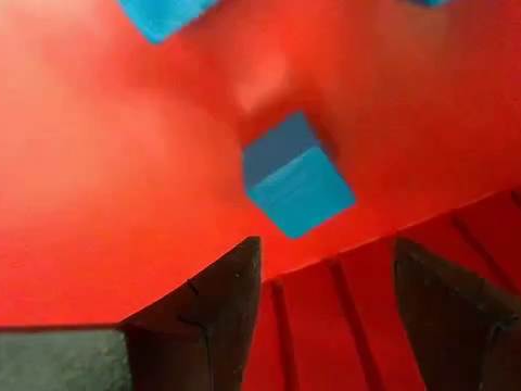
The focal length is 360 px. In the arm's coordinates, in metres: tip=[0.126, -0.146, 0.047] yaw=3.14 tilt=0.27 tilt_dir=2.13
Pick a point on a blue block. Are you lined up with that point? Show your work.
Blue block: at (299, 190)
Spot straight below the gripper: (313, 189)
Gap right in the image: about -0.006 m
Gap up in the image: about 0.000 m
Image right, in the arm's axes = (cos(yaw), sin(yaw)) = (cos(3.14), sin(3.14)) = (-1.000, 0.002)
Image up, in the arm's axes = (-sin(yaw), cos(yaw)) = (-0.002, -1.000)
Move = gap right * image right + gap up * image up = -0.006 * (-1.000, 0.002) + 0.000 * (-0.002, -1.000) = (0.006, 0.000) m
Target = tip + move = (0.126, -0.146) + (0.006, 0.000) = (0.132, -0.146) m
Distance to move = sqrt(0.006^2 + 0.000^2) = 0.006 m
Lined up (within 0.02 m)? 0.006 < 0.02, so yes
